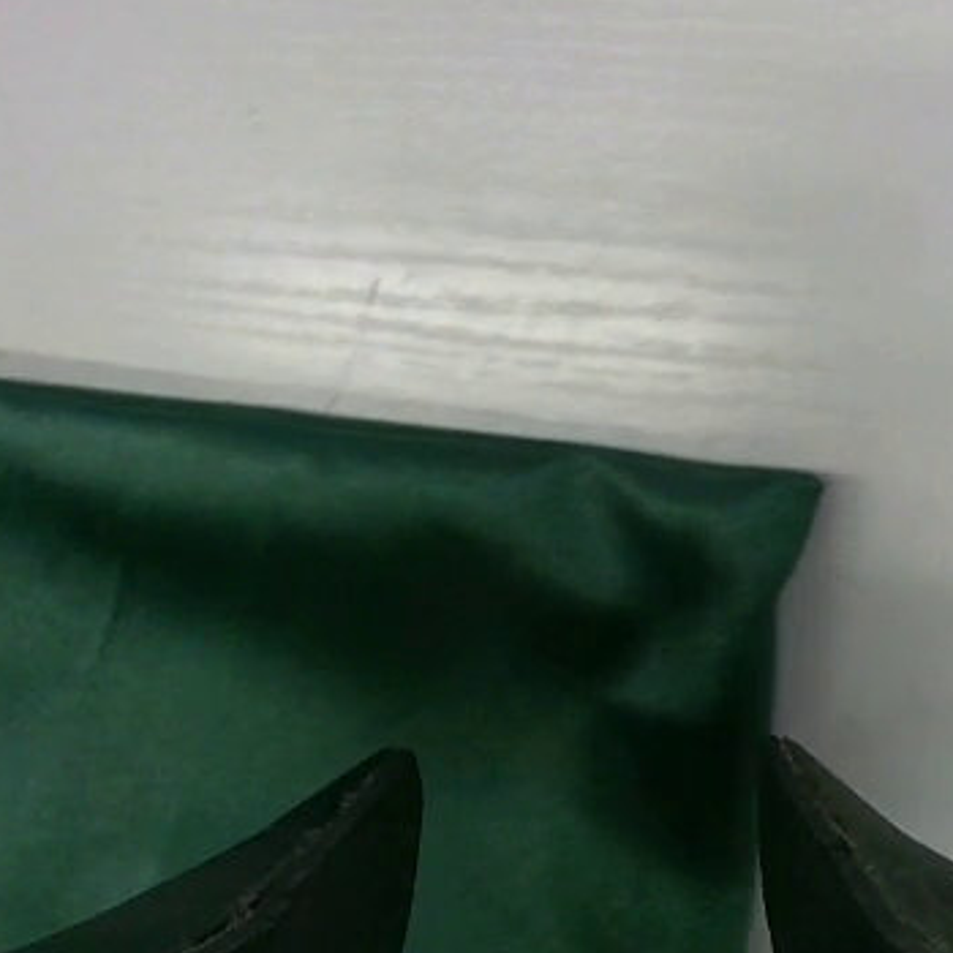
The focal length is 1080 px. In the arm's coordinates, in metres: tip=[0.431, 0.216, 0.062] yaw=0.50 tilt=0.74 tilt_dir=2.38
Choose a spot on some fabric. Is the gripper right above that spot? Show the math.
Fabric: pixel (69, 633)
Going straight down, the gripper lands at: (634, 726)
Offset right in the image ≈ -0.108 m
Offset up in the image ≈ 0.011 m
Image right, in the arm's axes = (cos(yaw), sin(yaw)) = (cos(0.50), sin(0.50)) = (0.878, 0.479)
Image up, in the arm's axes = (-sin(yaw), cos(yaw)) = (-0.479, 0.878)
Move = offset right * image right + offset up * image up = -0.108 * (0.878, 0.479) + 0.011 * (-0.479, 0.878) = (-0.100, -0.042) m
New position = tip + move = (0.431, 0.216) + (-0.100, -0.042) = (0.331, 0.174) m
Distance to move = sqrt((-0.100)^2 + (-0.042)^2) = 0.108 m
Lined up (within 0.02 m)? 0.108 >= 0.02, so no
